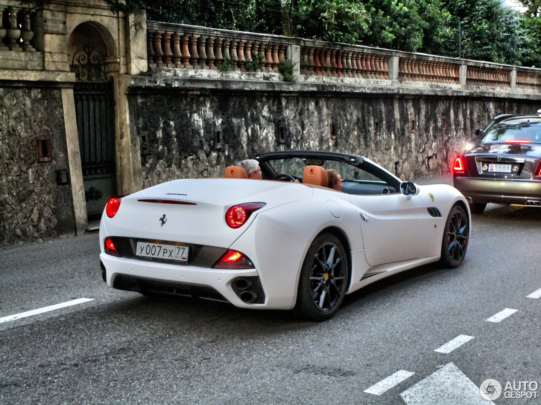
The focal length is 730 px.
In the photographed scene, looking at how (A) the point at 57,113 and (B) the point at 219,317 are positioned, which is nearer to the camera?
(B) the point at 219,317

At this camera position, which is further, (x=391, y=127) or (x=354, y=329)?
(x=391, y=127)

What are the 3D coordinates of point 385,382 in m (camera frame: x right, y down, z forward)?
(0.67, 1.05, 4.30)

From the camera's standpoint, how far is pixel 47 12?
10719 millimetres

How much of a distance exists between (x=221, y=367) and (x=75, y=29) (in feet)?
28.4

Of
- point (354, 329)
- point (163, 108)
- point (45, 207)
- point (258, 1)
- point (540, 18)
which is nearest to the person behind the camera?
point (354, 329)

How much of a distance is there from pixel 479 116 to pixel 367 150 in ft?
23.5

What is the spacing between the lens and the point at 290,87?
606 inches

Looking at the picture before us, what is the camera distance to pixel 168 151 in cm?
1280

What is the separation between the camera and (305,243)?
5.28 m

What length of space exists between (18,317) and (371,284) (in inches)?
125

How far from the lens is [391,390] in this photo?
4160 mm

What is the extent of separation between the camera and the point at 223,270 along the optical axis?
197 inches

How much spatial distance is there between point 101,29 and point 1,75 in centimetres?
236

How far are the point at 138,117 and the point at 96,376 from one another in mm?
8367

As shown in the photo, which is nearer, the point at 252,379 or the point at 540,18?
the point at 252,379

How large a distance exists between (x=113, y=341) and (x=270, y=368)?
1.23 m

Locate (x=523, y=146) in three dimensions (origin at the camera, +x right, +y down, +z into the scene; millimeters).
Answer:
(3811, -844, 11055)

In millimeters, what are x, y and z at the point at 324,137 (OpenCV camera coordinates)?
(1222, -1481, 16641)

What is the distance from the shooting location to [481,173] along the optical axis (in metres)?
11.3

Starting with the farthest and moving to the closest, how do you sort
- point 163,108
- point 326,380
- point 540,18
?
point 540,18 → point 163,108 → point 326,380

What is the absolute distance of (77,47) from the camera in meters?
12.0

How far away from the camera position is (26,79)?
10.3 metres
